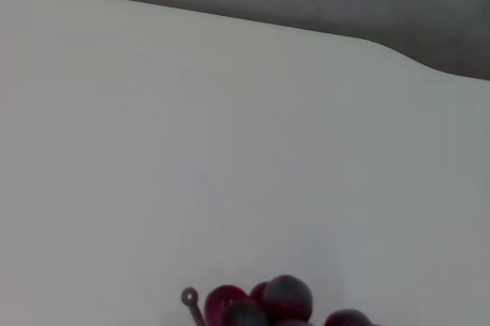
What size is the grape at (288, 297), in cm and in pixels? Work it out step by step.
Real size ≈ 1.7 cm
Edges: (263, 299), (311, 296)
Size in pixels = sqrt((311 - 263)^2 + (299 - 296)^2) = 48 px
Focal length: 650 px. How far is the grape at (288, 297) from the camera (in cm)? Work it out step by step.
Depth = focal length * real size / size in pixels = 650 * 1.7 / 48 = 23.0 cm
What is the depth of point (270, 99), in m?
0.380
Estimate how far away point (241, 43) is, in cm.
42.1
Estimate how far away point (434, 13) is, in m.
0.430
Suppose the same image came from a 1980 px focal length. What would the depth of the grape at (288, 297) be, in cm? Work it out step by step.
Depth = focal length * real size / size in pixels = 1980 * 1.7 / 48 = 70.1 cm
